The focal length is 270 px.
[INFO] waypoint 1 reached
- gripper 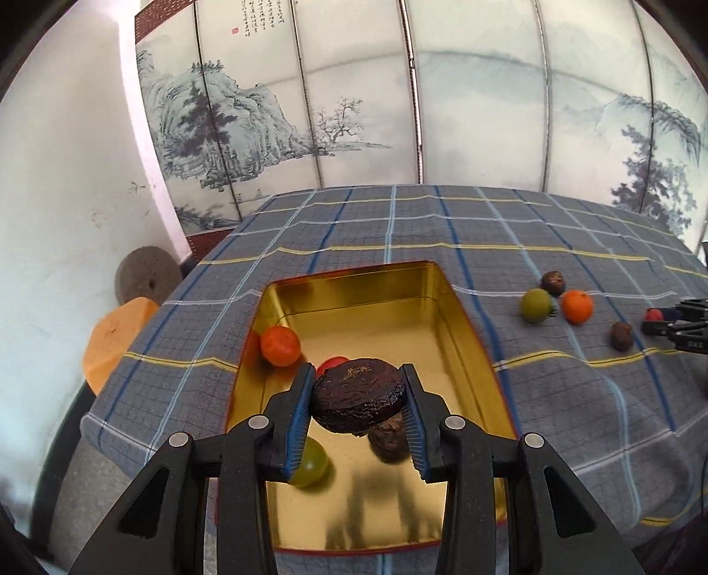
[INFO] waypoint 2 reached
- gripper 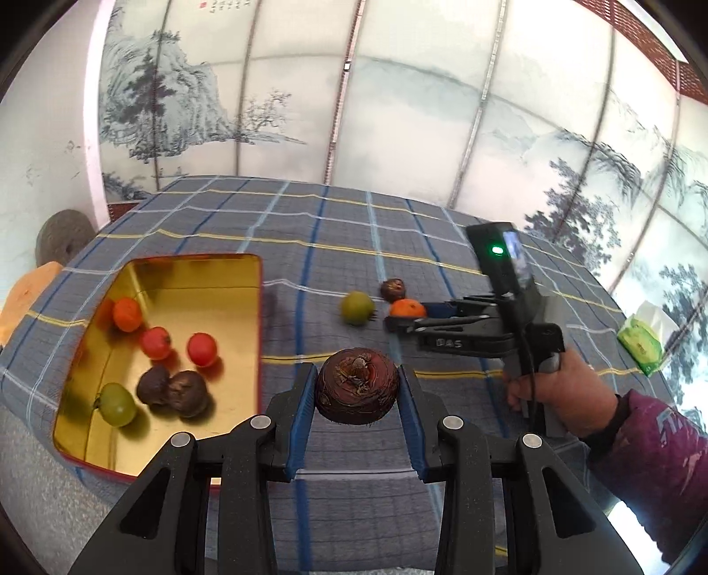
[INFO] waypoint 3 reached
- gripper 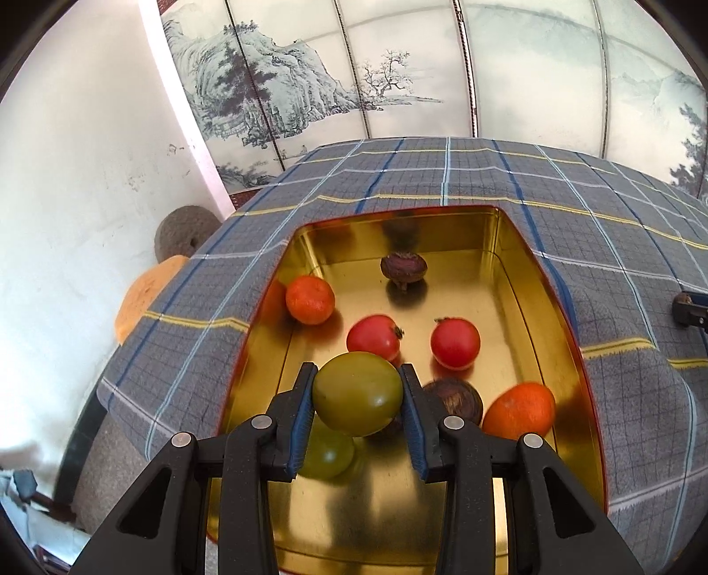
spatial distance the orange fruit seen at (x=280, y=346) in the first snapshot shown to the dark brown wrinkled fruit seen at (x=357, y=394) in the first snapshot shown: 148 mm
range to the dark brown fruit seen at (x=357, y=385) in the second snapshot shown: 105 mm
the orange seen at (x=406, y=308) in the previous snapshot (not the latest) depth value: 291 mm
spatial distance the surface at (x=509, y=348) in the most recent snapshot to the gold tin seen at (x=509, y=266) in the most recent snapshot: 67 mm
